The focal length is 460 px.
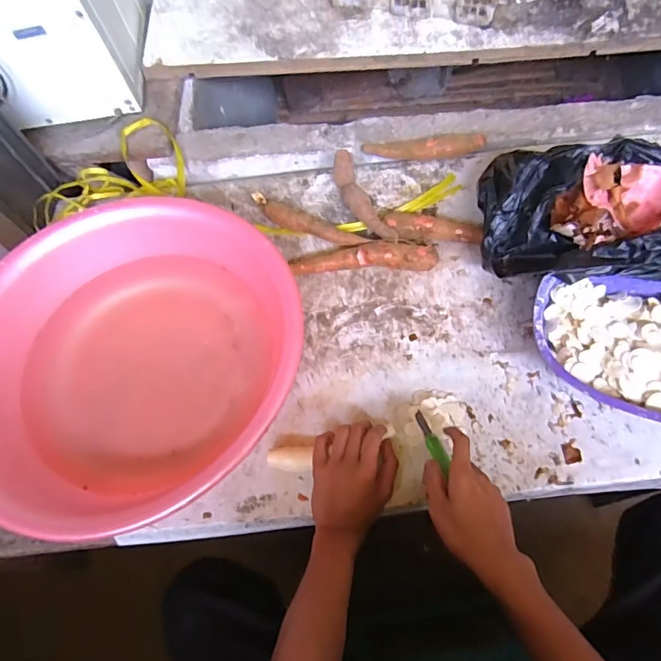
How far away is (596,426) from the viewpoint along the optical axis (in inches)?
21.54

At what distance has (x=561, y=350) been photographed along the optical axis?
561 millimetres

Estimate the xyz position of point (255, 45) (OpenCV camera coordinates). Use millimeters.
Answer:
(-128, -507, 868)

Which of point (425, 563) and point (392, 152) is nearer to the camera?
point (425, 563)

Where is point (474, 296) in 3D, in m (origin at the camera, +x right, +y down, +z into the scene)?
(0.211, -0.046, 0.651)

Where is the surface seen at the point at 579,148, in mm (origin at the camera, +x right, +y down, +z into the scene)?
(321, -230, 576)

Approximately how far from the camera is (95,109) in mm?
833

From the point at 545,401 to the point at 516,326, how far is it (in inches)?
4.40

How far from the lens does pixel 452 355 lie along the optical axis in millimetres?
612

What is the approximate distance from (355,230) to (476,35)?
0.45m

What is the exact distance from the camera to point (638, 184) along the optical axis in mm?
594

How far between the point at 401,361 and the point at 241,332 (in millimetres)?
222

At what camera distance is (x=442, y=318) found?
2.112 ft

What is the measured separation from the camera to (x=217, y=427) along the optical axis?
595 mm

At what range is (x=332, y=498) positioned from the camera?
0.51 meters

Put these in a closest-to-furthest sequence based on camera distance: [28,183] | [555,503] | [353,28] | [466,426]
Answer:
[466,426] < [28,183] < [353,28] < [555,503]

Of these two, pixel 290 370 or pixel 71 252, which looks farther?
pixel 71 252

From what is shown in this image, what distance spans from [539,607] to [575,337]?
0.33 m

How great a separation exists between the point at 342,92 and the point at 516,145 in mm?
1005

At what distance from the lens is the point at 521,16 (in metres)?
0.86

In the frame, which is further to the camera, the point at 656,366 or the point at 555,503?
the point at 555,503

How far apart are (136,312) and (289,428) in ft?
0.90

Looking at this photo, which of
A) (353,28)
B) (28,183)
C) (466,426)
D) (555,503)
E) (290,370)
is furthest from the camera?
(555,503)
